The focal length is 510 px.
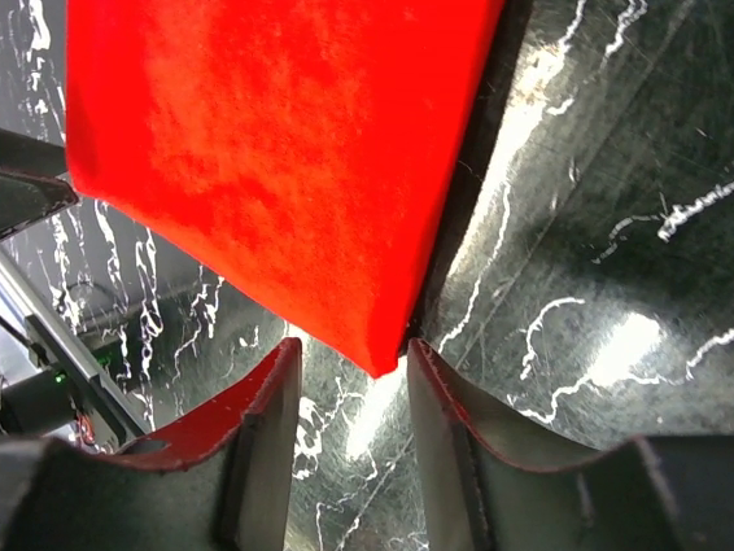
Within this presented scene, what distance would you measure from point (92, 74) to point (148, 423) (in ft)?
1.006

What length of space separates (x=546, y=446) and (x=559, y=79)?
4.46 inches

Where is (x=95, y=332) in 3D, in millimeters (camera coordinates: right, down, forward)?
(-250, 53, 460)

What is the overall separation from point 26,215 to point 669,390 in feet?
0.945

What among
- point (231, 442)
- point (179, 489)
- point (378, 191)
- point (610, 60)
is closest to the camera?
point (179, 489)

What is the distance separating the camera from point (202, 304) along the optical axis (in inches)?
12.47

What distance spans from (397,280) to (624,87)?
3.69 inches

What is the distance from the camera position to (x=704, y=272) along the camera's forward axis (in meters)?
0.139

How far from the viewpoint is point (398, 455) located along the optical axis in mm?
245

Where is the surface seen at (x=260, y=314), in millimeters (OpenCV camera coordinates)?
(-59, 22, 281)

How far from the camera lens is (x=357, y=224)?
191mm

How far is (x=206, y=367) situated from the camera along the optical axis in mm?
341

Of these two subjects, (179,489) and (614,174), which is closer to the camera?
(179,489)

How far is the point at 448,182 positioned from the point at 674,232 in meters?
0.068

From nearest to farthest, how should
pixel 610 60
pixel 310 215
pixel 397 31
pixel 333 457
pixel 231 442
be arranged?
pixel 231 442 < pixel 610 60 < pixel 397 31 < pixel 310 215 < pixel 333 457

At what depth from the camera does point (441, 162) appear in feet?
0.543

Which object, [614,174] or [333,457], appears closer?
[614,174]

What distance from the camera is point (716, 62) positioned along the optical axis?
12.3 cm

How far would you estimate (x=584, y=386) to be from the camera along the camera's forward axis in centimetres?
17.2

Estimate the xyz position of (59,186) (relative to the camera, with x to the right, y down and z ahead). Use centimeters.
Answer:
(-15.7, -4.5, 25.4)

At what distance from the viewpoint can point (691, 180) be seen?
0.134 meters

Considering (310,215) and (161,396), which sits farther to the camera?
(161,396)
